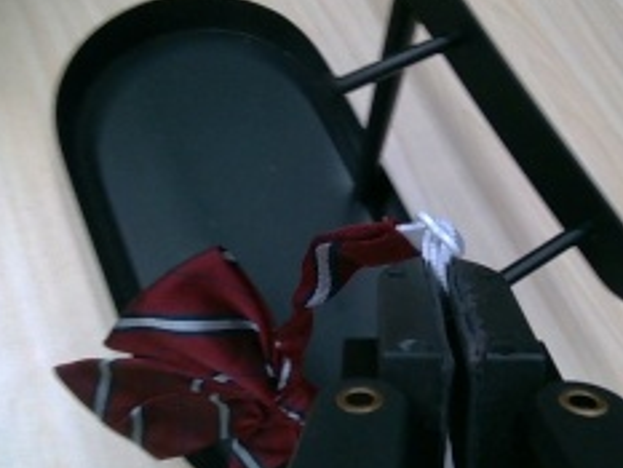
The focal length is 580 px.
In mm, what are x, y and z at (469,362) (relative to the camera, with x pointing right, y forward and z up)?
(21, 73, -17)

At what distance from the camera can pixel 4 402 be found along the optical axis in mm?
297

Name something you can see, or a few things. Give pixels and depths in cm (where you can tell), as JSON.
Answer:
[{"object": "white knot", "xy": [434, 242]}, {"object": "bow tie", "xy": [201, 367]}, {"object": "rack peg", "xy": [546, 255], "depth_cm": 14.7}]

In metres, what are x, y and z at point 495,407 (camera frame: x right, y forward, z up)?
(0.024, 0.071, -0.022)

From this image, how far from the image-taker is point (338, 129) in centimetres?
35.8

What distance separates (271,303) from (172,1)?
0.192 meters

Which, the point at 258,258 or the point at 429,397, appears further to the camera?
the point at 258,258

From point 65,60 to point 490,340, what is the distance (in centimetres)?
36.9

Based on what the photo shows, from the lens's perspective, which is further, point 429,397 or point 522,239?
point 522,239

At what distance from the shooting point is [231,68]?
0.376 metres

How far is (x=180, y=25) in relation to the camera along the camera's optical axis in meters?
0.375

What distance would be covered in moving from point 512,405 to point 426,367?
0.012 metres

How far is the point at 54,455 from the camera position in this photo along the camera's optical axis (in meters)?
0.288

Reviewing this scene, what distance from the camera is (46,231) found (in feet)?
1.093

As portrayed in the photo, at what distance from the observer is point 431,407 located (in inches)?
2.90

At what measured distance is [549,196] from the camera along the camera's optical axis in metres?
0.158

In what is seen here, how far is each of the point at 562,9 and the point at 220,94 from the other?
10.23 inches

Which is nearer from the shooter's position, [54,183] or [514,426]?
[514,426]
